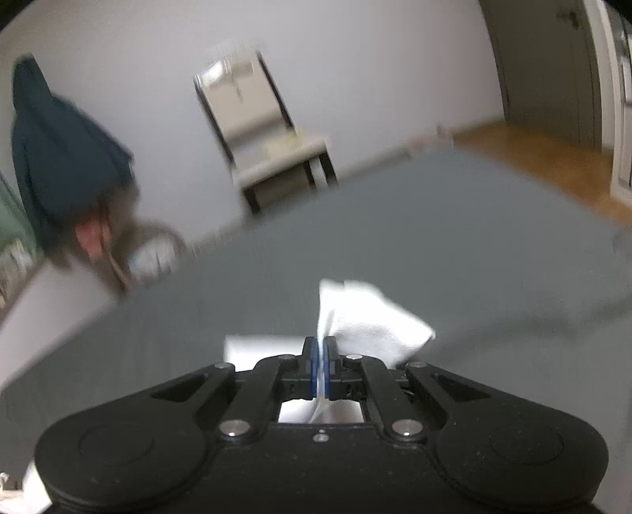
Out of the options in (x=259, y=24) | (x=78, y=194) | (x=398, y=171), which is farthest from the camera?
(x=259, y=24)

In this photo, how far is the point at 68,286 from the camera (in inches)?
41.21

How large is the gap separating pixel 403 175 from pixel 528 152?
1.640 meters

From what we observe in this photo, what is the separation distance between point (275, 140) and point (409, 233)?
3.833 feet

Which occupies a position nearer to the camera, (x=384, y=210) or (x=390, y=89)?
(x=384, y=210)

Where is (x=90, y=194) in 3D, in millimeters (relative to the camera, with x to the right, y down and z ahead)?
(-983, -342, 946)

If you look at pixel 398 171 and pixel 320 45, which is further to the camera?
pixel 320 45

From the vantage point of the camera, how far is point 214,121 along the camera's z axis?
3.980ft

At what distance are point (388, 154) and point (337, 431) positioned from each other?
1.829 metres

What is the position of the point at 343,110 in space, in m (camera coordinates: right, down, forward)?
(0.120, -0.902, 1.454)

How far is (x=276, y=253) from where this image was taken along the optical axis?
402mm

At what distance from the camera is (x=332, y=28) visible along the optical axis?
3.894 feet

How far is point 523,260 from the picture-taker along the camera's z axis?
24.5 centimetres

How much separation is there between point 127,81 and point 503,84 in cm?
250.7

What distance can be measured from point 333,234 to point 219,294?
170mm

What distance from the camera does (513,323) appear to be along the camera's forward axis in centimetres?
20.3

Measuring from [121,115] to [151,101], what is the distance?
17.5cm

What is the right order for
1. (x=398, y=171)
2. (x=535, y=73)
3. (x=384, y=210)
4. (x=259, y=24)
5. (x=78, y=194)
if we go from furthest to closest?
(x=535, y=73)
(x=259, y=24)
(x=78, y=194)
(x=398, y=171)
(x=384, y=210)

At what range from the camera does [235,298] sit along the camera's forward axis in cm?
35.2

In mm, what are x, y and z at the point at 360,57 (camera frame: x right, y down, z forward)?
(220, -1212, 1316)

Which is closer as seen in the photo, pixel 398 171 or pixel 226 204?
pixel 398 171

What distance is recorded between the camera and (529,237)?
0.264 meters

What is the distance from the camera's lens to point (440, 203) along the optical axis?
1.205 ft
